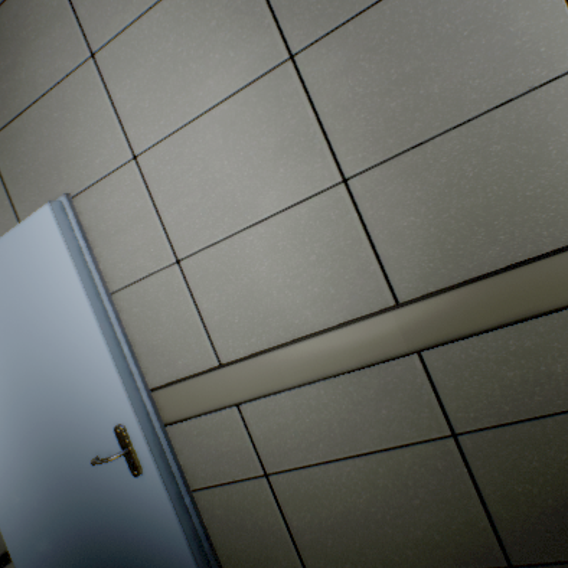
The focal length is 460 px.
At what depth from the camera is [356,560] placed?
6.34 feet

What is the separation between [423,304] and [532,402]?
47 cm

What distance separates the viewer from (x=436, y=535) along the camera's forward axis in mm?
1767

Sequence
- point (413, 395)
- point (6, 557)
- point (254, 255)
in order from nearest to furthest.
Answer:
point (413, 395), point (254, 255), point (6, 557)

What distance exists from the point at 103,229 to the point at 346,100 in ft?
4.12

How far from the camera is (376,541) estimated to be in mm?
1876

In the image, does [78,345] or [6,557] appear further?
[6,557]

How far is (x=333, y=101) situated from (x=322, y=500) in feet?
5.10

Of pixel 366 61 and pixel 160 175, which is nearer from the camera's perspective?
pixel 366 61

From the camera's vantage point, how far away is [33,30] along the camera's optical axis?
2.06 metres

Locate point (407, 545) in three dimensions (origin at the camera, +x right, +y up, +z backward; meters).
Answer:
(0.47, -0.98, -1.83)

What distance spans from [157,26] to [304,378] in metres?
1.52

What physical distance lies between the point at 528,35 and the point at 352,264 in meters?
0.90

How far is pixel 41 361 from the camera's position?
220cm

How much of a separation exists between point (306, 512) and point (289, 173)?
1.38m

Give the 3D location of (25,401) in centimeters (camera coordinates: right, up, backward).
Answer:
(-125, -55, -233)

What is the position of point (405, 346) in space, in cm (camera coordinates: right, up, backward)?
(43, -21, -161)

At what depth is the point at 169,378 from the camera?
7.03ft

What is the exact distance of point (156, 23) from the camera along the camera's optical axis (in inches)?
70.6

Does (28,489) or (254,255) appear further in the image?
(28,489)

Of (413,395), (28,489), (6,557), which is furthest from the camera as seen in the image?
(6,557)

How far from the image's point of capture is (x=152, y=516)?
6.74 feet

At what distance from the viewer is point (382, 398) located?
1.74m
